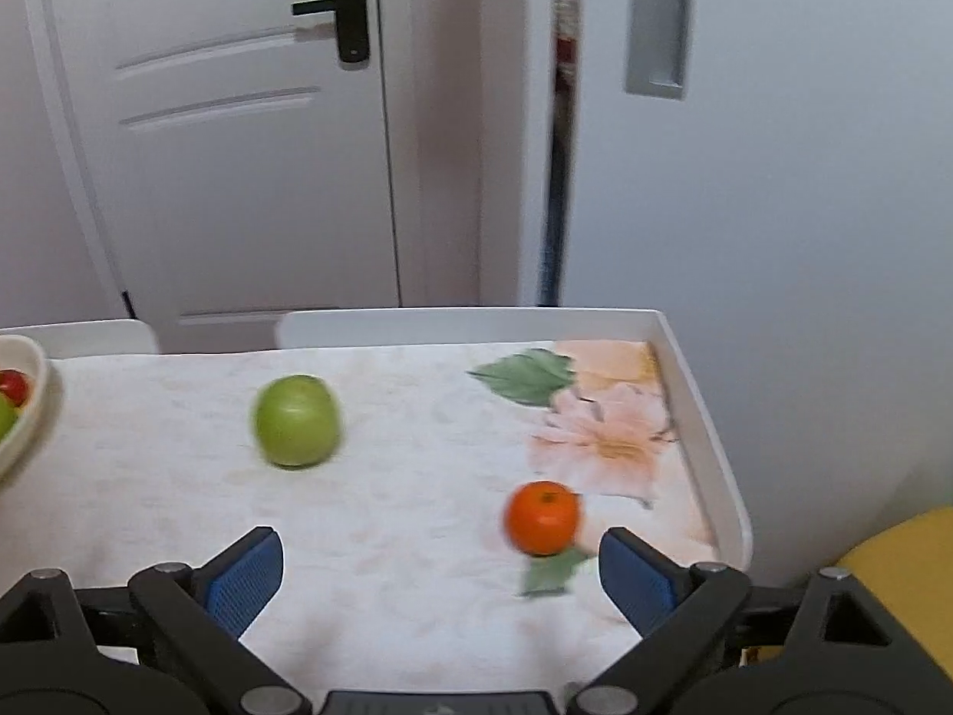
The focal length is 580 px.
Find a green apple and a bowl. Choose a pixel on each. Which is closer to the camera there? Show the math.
Green apple: pixel (298, 419), depth ~ 30.9 cm
Bowl: pixel (34, 419), depth ~ 34.4 cm
Depths: 30.9 < 34.4
Closer: green apple
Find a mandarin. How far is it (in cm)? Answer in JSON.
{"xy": [542, 517], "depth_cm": 27.1}
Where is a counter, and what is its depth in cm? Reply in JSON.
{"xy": [413, 542], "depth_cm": 29.2}
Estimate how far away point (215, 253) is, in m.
1.307
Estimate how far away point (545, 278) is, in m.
0.453
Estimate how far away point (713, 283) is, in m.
0.444
